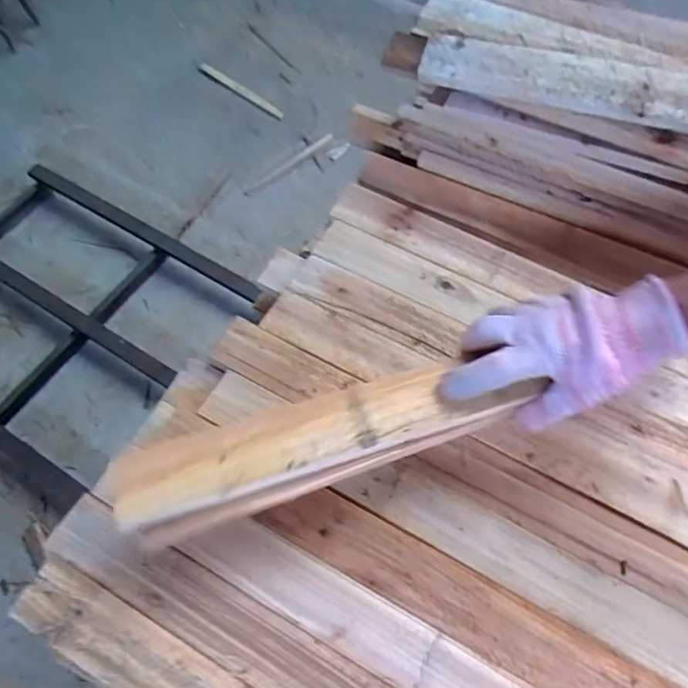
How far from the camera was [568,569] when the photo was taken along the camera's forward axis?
0.472 m

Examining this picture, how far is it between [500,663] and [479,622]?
0.032 m

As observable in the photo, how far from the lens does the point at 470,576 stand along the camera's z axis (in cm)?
46.8

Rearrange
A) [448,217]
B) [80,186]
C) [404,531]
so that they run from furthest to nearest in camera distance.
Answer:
[80,186] > [448,217] > [404,531]

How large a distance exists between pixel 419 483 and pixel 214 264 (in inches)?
70.92

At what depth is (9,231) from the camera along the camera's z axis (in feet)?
7.333

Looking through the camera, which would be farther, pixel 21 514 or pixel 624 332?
pixel 21 514

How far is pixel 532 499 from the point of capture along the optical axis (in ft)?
1.635

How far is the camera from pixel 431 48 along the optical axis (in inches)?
23.52

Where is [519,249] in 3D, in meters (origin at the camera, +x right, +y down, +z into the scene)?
(0.193, -0.104, 0.633)

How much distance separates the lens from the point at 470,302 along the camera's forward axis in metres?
0.599

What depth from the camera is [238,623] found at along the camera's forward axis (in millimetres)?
453

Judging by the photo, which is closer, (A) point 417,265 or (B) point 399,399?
(B) point 399,399

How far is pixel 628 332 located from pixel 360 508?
0.257 meters

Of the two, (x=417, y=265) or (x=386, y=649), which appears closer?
(x=386, y=649)

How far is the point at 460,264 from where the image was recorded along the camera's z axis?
617mm

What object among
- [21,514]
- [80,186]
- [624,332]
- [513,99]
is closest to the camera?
[624,332]

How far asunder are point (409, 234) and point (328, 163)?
6.585 ft

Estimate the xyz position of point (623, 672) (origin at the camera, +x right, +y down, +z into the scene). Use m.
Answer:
(0.214, 0.252, 0.436)

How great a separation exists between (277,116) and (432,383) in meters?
2.587

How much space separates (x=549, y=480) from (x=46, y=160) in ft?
8.016

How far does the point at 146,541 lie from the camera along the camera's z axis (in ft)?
1.338

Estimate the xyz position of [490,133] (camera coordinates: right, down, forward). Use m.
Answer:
(0.160, -0.231, 0.633)
